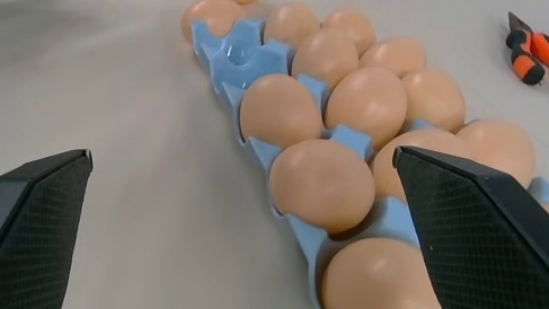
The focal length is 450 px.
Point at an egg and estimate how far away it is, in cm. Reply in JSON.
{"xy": [321, 182], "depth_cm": 18.6}
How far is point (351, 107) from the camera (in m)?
0.24
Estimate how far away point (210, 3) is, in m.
0.33
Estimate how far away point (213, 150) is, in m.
0.25
